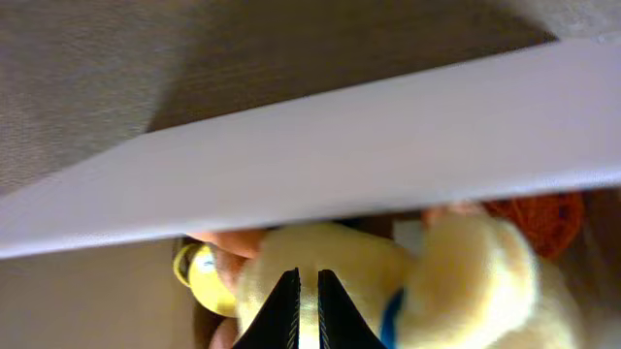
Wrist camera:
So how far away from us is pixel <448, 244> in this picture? 9.7cm.
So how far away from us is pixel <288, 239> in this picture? 12.0cm.
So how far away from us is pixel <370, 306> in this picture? 10.4cm.
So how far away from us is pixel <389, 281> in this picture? 10.7cm.
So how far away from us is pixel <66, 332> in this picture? 23.4cm.
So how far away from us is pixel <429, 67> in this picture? 12.5cm.
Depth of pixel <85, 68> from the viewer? 14.8cm.
